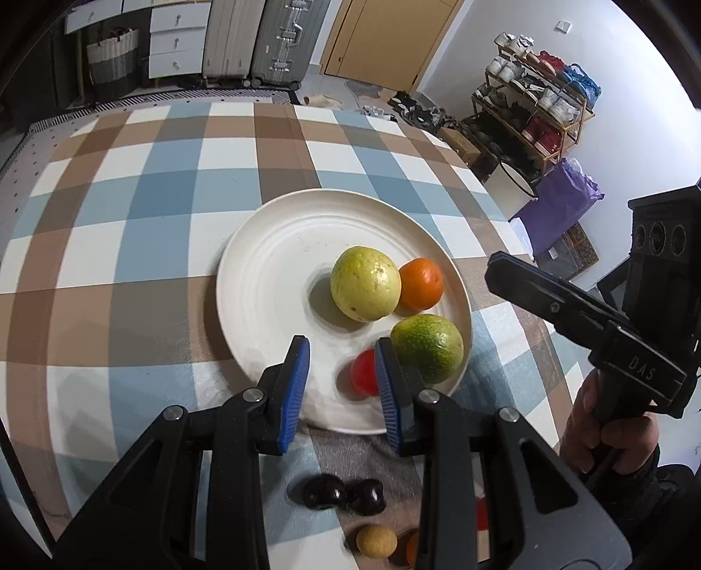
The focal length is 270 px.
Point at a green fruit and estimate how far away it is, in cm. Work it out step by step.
Pixel: (366, 282)
Edges: (365, 247), (365, 321)
Size in the image = 321 - 247 = 74 px
Physical size: about 4.8 cm
Distance from the camera = focal length * physical size / size in the image = 270 * 4.8 / 74 = 17.5 cm
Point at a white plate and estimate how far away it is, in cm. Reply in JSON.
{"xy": [274, 293], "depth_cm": 18.7}
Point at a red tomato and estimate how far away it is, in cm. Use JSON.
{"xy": [363, 380], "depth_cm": 15.3}
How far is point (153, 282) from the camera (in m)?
0.163
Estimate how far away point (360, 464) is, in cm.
14.4
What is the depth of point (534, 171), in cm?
114.3
